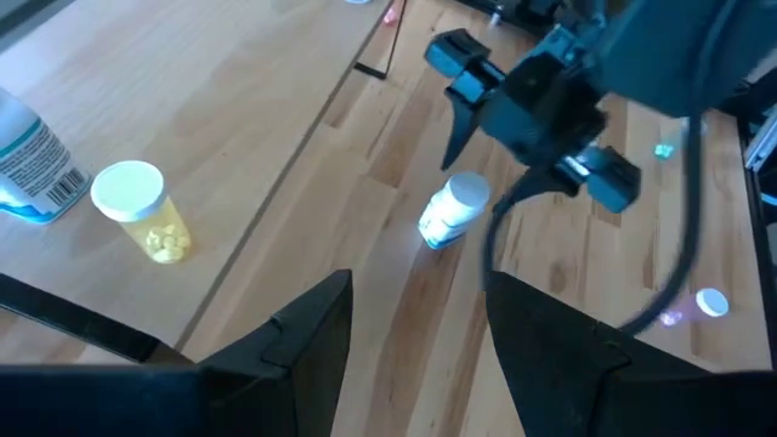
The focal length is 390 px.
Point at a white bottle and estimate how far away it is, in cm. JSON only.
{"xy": [457, 204], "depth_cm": 34.2}
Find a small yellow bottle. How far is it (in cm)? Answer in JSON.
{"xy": [130, 198], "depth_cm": 15.7}
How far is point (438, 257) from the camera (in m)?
0.404
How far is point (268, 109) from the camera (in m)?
0.265
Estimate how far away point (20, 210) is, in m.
0.191
